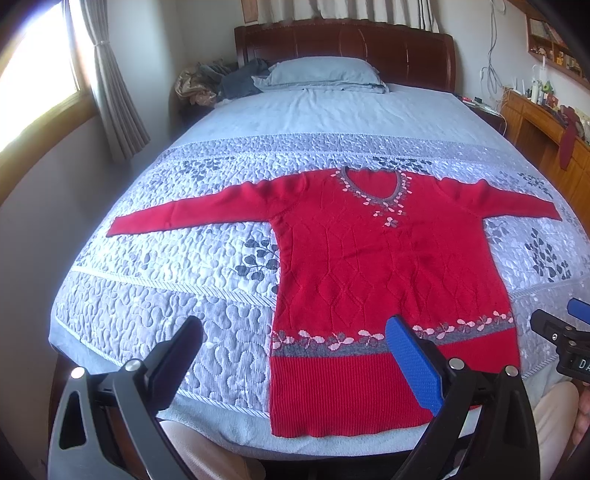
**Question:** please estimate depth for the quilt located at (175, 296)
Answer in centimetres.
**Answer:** The quilt located at (175, 296) sits about 33cm away.

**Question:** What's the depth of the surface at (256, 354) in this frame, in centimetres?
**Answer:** Estimated at 26cm.

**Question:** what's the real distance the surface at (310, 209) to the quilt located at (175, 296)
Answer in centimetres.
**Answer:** My estimate is 31cm.

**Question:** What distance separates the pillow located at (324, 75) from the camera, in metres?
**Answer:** Estimated at 1.17m.

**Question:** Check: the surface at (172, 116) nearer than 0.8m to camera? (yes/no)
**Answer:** no

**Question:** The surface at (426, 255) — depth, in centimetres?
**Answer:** Roughly 35cm.

